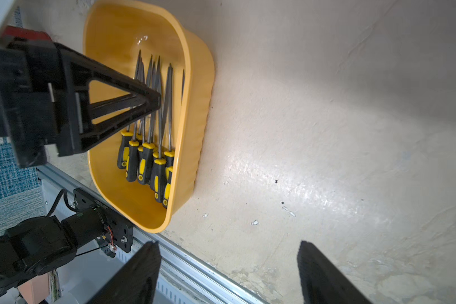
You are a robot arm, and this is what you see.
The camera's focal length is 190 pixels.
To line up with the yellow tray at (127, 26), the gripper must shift left.
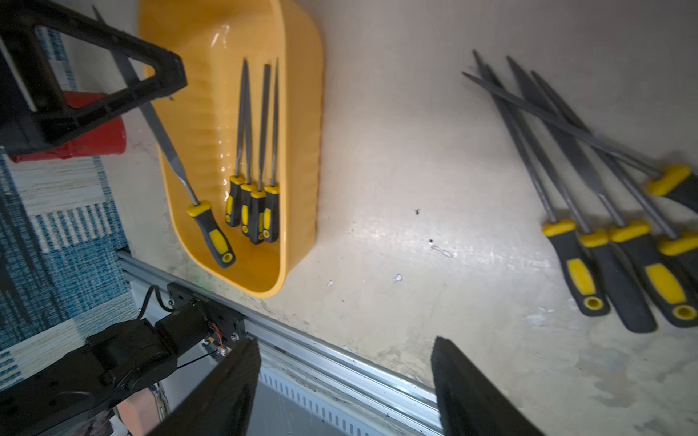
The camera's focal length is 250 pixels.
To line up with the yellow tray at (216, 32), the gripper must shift left.
